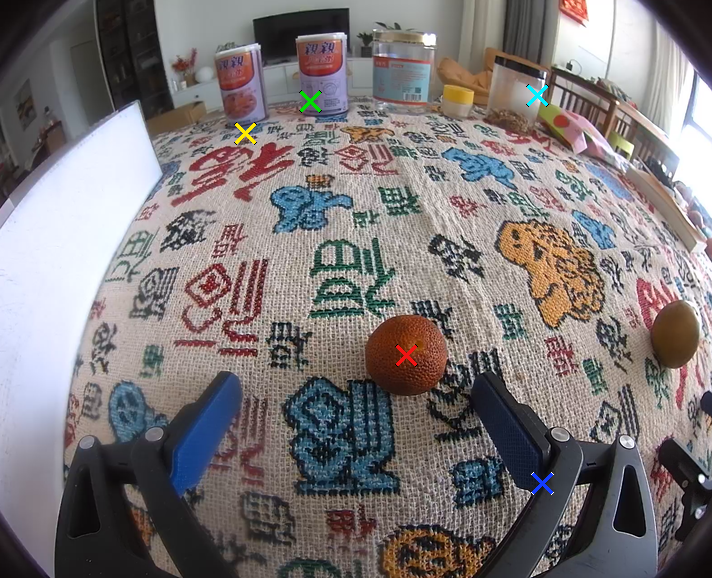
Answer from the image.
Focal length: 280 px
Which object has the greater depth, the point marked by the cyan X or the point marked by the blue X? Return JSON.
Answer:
{"value": "point marked by the cyan X"}
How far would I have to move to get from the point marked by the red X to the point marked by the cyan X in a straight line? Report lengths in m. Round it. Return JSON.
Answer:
{"value_m": 0.44}
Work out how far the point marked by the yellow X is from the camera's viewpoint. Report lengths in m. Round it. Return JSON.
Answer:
{"value_m": 0.29}
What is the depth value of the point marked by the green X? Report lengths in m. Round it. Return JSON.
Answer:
{"value_m": 0.30}
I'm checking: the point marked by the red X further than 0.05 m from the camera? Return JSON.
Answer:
{"value": true}
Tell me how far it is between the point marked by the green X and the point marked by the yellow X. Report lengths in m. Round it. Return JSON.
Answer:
{"value_m": 0.09}
